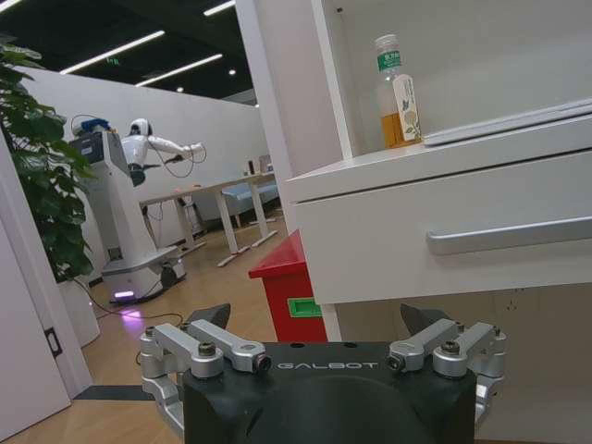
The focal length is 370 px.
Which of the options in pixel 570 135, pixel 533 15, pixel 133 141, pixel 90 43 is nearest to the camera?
pixel 570 135

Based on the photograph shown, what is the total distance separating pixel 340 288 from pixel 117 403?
136.1 centimetres

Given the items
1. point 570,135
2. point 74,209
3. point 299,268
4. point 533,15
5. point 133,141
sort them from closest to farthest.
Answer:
point 570,135 < point 299,268 < point 533,15 < point 74,209 < point 133,141

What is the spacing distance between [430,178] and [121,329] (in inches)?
88.66

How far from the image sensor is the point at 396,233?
0.364m

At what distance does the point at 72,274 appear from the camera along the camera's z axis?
2019 millimetres

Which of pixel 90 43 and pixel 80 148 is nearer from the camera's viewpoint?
pixel 80 148

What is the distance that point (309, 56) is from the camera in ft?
2.910

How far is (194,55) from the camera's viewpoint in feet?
20.274

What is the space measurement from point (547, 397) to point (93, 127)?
2.783 meters

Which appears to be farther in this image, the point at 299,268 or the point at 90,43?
the point at 90,43

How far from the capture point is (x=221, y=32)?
614.9 cm

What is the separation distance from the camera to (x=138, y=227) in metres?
2.652

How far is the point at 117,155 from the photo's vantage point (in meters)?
2.557

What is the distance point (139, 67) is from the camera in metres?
6.345

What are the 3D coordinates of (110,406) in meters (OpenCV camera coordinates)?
(-0.707, 0.675, 1.371)

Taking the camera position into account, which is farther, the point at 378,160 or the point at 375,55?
the point at 375,55

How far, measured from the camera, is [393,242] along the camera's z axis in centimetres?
36.6

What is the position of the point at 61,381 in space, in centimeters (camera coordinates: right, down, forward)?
(-92.9, 60.4, 142.6)

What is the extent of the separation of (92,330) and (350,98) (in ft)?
6.765

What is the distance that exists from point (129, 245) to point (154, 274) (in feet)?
0.910

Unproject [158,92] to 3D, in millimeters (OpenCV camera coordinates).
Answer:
(-1779, -1732, 4646)

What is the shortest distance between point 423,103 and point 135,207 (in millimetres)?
2349
